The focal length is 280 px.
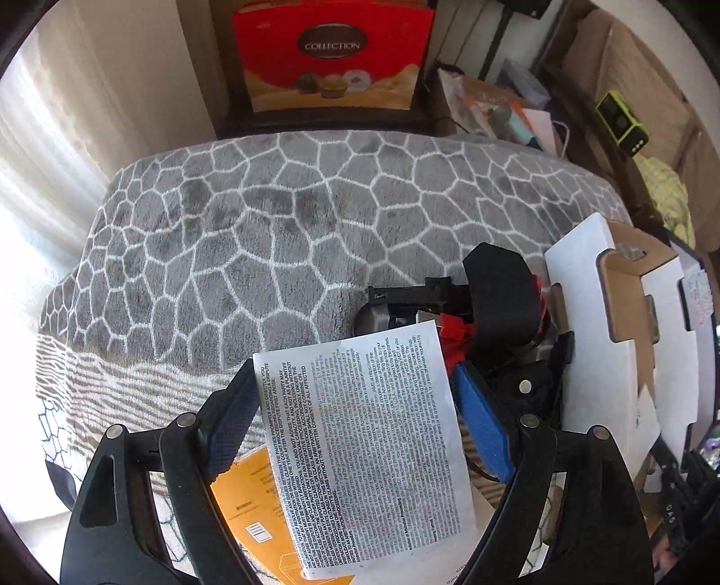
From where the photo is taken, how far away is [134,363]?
134mm

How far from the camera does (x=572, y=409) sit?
12.6 centimetres

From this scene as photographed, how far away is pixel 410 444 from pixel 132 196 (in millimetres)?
269

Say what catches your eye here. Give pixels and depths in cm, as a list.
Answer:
- orange booklet (257, 518): 8.1 cm
- grey patterned blanket (252, 216): 17.0 cm
- printed leaflet (369, 455): 8.7 cm

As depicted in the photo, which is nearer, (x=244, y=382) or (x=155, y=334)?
(x=244, y=382)

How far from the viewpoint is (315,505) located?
77 mm

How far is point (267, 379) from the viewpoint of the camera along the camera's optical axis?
100 millimetres

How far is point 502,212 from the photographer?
185 millimetres

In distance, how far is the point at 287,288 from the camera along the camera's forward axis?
15.7 centimetres

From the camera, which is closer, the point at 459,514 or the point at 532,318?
the point at 459,514

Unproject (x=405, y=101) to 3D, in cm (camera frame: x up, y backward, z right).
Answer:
(37.8, -46.0, 9.6)

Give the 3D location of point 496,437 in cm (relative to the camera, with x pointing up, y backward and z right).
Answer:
(-4.5, -6.8, 4.2)

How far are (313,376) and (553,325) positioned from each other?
0.165 metres

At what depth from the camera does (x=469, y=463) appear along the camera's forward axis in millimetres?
127

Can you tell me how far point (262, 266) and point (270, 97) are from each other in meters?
0.457

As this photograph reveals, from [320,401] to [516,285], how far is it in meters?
0.109

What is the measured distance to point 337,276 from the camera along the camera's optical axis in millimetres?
160

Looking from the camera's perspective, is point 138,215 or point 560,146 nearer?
point 138,215
